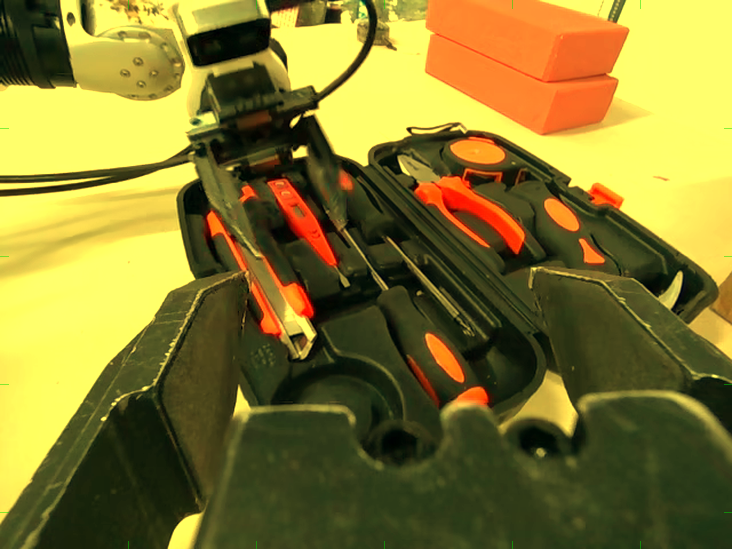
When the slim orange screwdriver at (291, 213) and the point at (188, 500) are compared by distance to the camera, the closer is the point at (188, 500).
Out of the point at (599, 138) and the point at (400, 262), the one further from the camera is the point at (599, 138).
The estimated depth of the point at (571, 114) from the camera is 0.522 m.
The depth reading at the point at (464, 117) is 0.561 m.
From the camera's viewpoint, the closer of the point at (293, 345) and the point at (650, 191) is the point at (293, 345).
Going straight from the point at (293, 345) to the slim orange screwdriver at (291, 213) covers 0.092 m.
